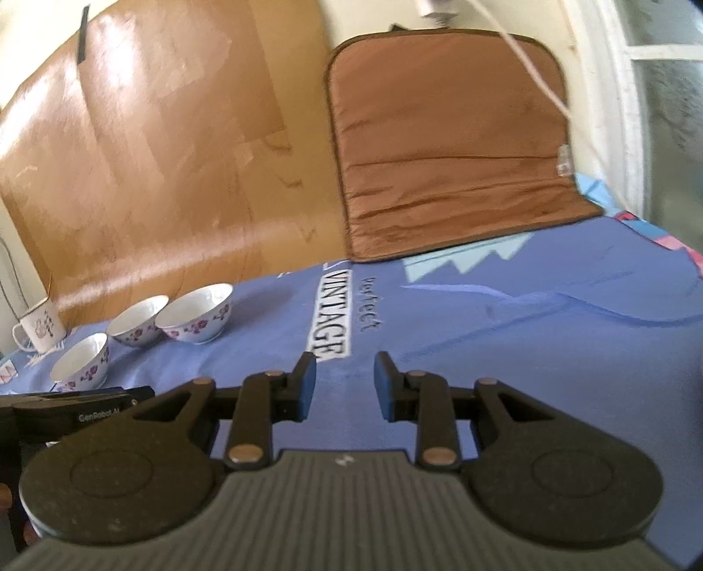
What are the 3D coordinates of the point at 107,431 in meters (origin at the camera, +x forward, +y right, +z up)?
(0.052, -0.051, -0.033)

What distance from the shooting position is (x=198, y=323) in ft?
0.947

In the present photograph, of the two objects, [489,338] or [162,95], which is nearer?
[489,338]

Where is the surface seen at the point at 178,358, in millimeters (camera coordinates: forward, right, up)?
(294, -165, -79)

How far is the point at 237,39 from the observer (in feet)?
1.168

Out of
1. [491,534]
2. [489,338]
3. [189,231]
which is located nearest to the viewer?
[491,534]

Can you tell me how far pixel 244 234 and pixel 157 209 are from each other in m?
0.163

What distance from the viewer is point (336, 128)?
0.418 m

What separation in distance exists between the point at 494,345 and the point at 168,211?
505mm

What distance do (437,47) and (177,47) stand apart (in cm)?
38.3

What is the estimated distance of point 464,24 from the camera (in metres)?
0.343

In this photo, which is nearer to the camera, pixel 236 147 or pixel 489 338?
pixel 489 338

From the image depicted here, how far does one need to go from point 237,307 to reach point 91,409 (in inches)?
9.45

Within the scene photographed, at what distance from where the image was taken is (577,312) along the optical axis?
19.4 centimetres

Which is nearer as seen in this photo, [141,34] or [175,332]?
[175,332]

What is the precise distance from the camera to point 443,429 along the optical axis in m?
0.062

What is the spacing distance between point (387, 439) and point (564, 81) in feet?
1.888

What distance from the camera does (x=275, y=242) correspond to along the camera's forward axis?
491 mm

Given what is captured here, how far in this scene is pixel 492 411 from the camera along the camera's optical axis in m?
0.068

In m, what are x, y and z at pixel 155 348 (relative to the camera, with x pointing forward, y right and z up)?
(0.322, -0.211, -0.079)

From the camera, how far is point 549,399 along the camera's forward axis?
14.6 centimetres

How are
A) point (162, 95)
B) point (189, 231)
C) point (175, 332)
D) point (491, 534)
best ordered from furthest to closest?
point (189, 231)
point (162, 95)
point (175, 332)
point (491, 534)

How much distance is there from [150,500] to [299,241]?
1.504 ft
